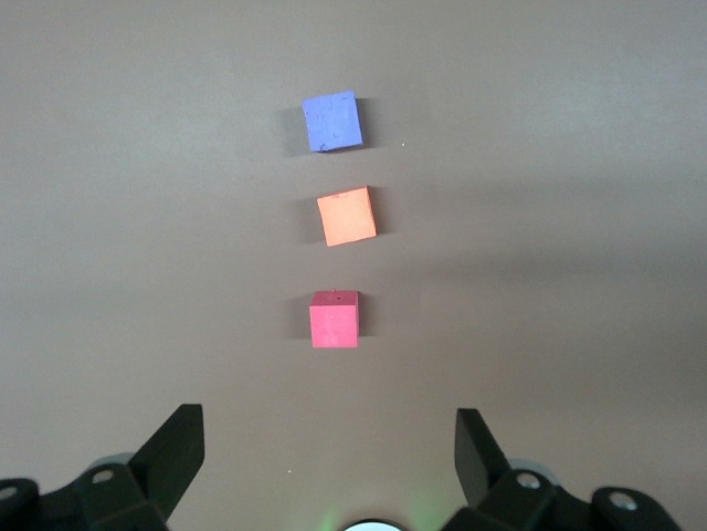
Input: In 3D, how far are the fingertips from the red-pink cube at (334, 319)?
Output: approximately 39.4 cm
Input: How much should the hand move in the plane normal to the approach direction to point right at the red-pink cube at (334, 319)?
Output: 2.0 cm left, 3.6 cm down
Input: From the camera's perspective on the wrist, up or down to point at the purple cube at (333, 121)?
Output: up
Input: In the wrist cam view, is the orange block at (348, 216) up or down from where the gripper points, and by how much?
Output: 9.6 cm up
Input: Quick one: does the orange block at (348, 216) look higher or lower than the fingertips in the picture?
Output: higher
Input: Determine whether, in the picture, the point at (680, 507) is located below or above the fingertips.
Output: below
